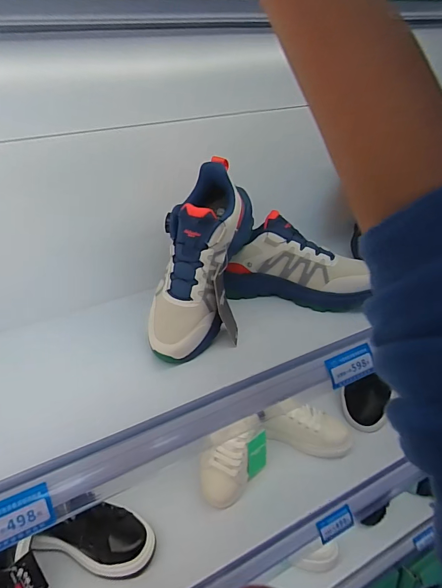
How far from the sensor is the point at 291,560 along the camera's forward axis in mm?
892

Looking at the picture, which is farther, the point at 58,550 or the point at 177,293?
the point at 58,550

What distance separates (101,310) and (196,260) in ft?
1.057

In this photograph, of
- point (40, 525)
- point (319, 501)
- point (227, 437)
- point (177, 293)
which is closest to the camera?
point (40, 525)

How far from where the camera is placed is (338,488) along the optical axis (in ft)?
2.362

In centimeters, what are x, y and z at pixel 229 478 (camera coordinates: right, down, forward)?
(1.5, 34.0, 66.9)

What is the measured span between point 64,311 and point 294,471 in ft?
1.845

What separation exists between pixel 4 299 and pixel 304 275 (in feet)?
1.704

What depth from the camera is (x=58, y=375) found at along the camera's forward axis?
26.23 inches

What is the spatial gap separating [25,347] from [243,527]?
54.1 cm

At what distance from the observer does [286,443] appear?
0.762 metres

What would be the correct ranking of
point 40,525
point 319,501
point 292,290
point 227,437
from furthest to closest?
1. point 319,501
2. point 227,437
3. point 292,290
4. point 40,525

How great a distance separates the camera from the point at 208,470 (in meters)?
0.680

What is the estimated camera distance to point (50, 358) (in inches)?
26.26

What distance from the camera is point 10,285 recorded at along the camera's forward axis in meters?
0.638

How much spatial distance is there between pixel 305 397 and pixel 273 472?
0.557 ft

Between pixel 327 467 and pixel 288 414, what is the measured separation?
0.404 feet

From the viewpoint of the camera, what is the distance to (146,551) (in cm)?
60.0

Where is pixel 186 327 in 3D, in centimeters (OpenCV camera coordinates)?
(-4.5, 4.2, 45.5)

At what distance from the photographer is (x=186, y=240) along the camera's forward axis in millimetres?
456

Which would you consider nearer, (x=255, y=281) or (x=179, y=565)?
(x=255, y=281)

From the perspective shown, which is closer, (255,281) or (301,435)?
(255,281)

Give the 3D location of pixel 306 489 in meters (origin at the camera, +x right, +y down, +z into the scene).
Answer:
(0.170, 0.391, 0.734)
